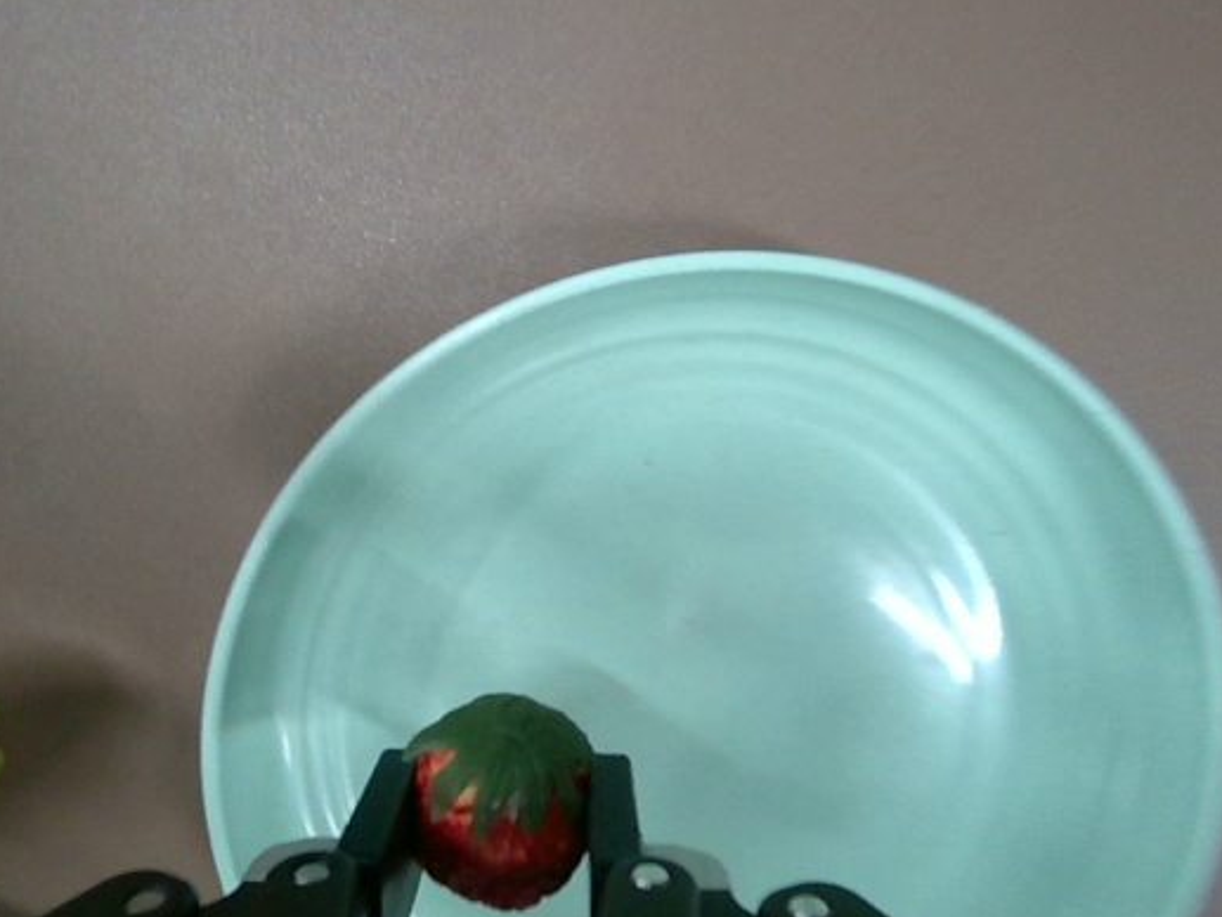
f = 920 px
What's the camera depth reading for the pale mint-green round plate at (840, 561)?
~19.1 centimeters
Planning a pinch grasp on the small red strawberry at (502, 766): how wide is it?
~2.7 centimeters
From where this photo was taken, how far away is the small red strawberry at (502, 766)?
~14.1 centimeters
